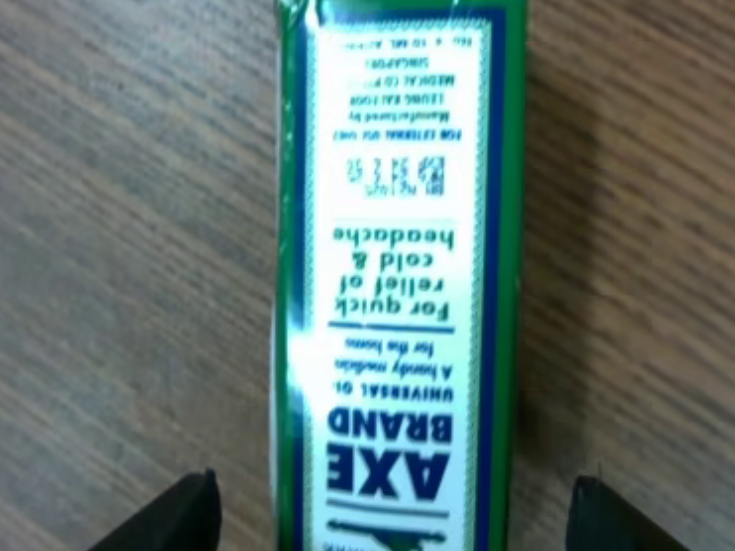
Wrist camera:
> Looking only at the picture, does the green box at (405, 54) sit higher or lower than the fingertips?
higher
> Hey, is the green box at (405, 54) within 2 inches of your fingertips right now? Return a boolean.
false
